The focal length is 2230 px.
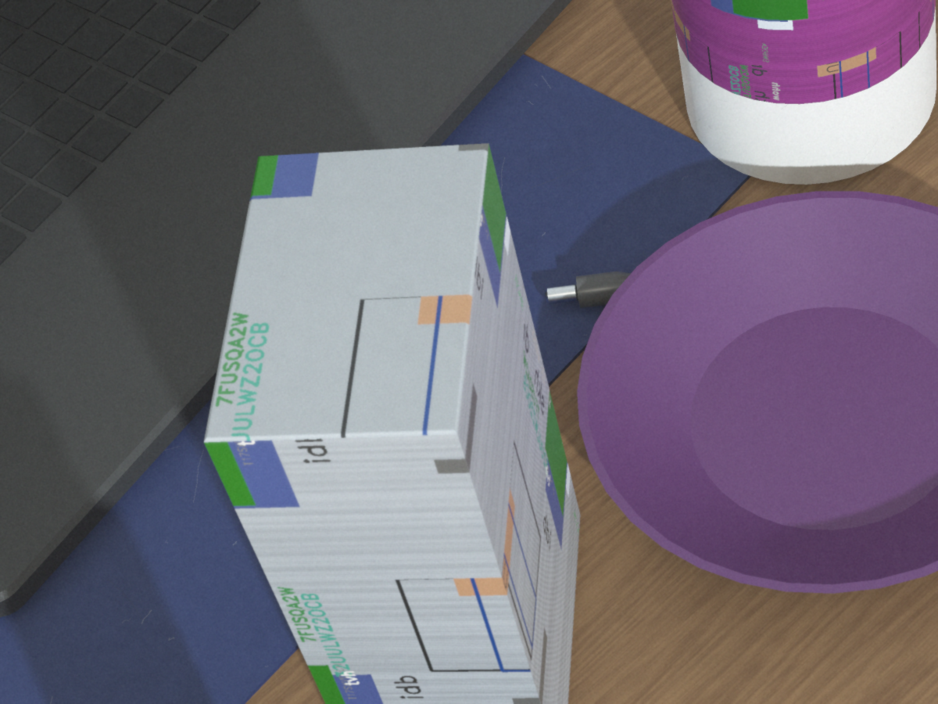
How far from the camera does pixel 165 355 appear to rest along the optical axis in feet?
2.469

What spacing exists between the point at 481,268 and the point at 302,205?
5.0cm

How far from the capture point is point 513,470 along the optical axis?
0.582 m

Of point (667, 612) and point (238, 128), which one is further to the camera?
point (238, 128)

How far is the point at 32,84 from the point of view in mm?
846

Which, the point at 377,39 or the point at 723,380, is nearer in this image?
the point at 723,380

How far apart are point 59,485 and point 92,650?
2.32 inches

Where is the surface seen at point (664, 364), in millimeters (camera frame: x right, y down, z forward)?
(63, 4, 718)

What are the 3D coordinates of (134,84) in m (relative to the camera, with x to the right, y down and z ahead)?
(-0.126, -0.101, 0.837)

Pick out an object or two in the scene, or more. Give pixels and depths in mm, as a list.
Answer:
- plug (588, 289): 741 mm
- plate (778, 393): 711 mm

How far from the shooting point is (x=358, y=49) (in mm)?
827

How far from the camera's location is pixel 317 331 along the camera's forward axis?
1.754ft

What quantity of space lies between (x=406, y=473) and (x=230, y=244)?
0.889 ft

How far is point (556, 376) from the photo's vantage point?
0.734 meters

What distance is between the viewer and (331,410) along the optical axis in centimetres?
51.9

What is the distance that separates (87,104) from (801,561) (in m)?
0.336

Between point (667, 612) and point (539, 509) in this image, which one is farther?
point (667, 612)

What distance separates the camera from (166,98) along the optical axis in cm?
82.9
